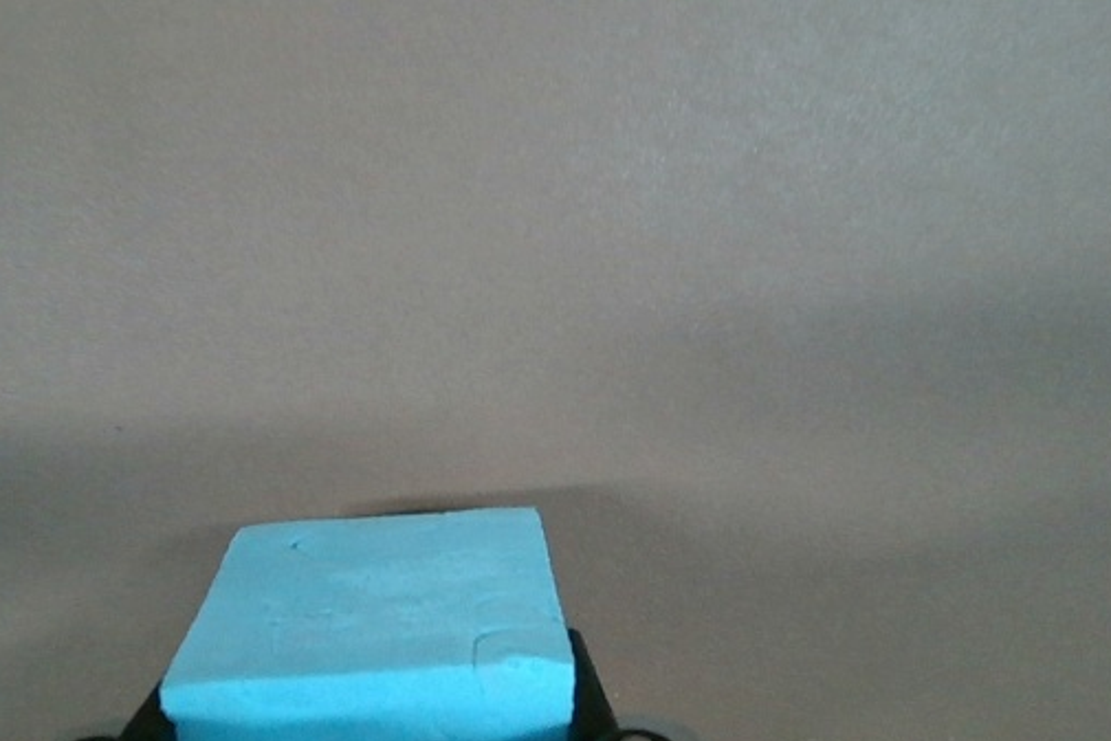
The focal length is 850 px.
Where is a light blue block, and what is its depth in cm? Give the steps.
Position in the image: (366, 691)
Edge pixels: (161, 692), (573, 692)
Apparent size = 573 - 161 = 412 px
True size: about 5.7 cm
Distance = focal length * true size / apparent size = 850 * 5.7 / 412 = 11.8 cm
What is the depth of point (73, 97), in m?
0.206
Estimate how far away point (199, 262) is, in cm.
20.8
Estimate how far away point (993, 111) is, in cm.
20.1
